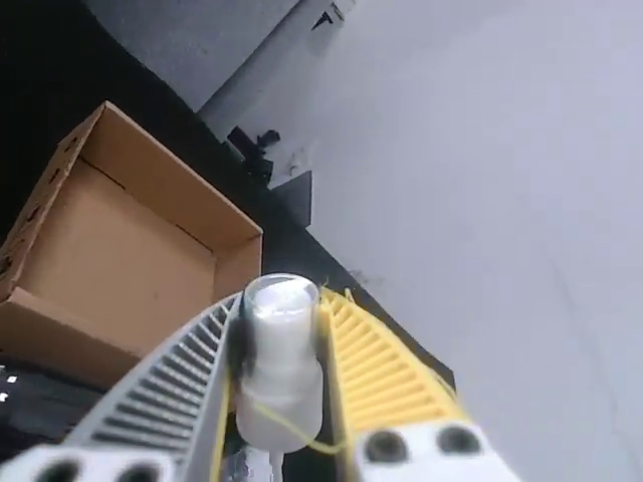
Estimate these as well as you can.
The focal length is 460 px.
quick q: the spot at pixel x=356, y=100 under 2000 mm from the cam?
Yes.

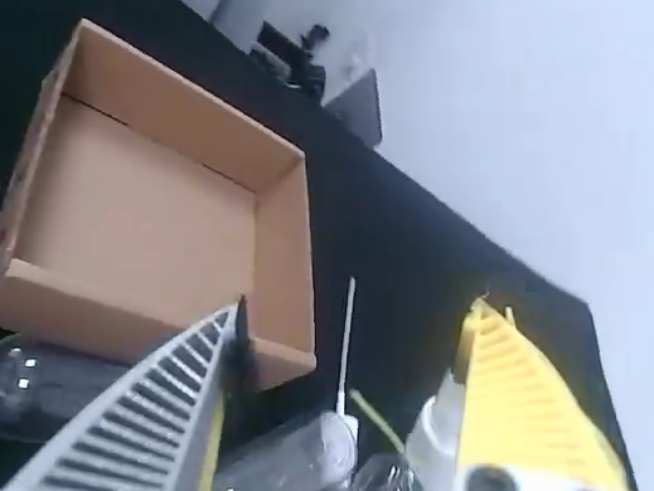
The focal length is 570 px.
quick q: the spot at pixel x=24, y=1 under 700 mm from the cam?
Yes.

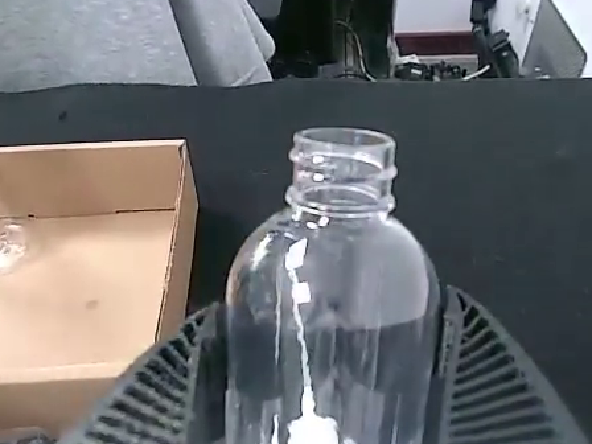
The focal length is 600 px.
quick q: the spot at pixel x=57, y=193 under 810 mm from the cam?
Yes.

